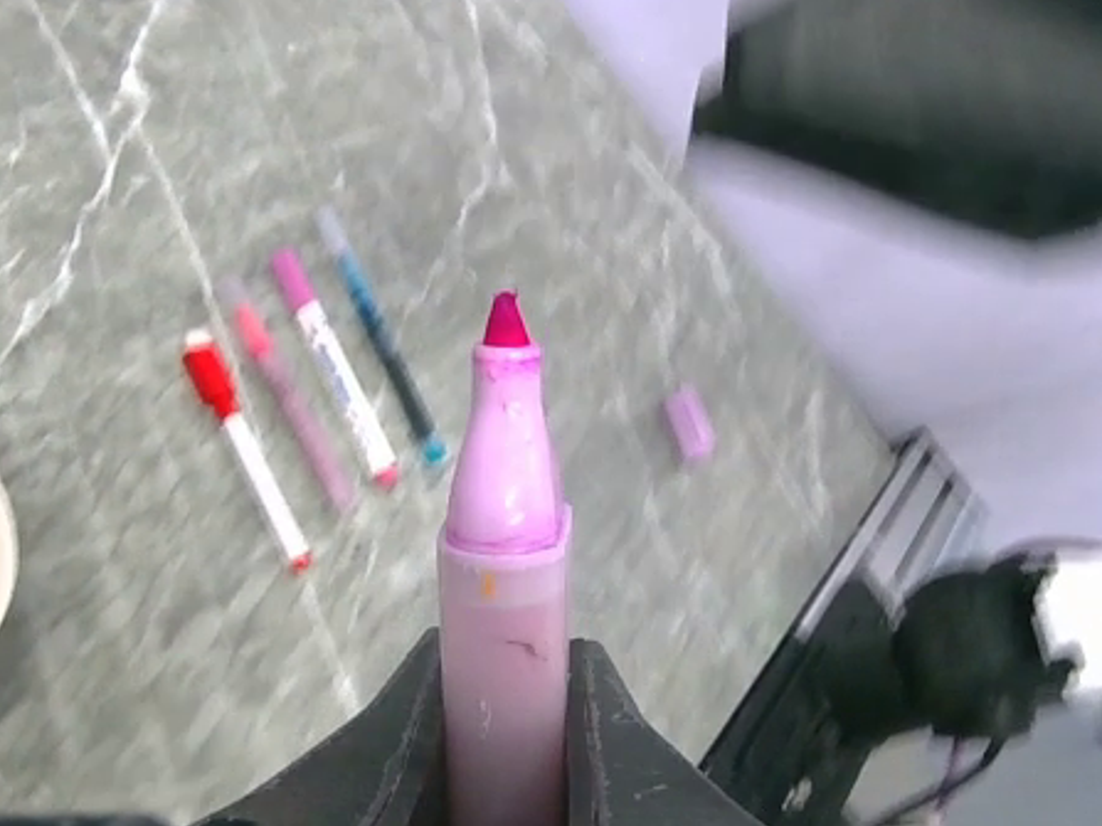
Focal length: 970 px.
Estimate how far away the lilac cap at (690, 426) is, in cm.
59.3
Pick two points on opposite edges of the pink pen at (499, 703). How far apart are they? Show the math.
Actual size: about 1.4 cm
Edge pixels: (444, 703), (565, 703)
Size in pixels = 565 - 444 = 121 px
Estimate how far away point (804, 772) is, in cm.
53.6
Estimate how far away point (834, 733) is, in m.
0.559
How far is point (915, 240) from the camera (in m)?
0.703
